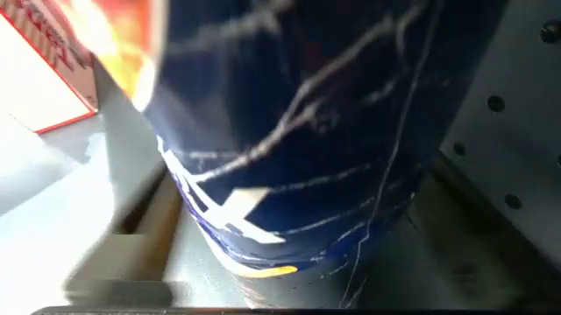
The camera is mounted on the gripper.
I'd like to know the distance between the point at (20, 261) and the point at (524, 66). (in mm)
271 mm
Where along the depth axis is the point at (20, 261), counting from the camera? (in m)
0.183 m
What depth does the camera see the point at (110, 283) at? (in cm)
6.3 cm
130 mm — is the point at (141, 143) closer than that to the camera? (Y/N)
N
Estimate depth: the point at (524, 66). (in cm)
7.6 cm
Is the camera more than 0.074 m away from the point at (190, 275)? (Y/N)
Y
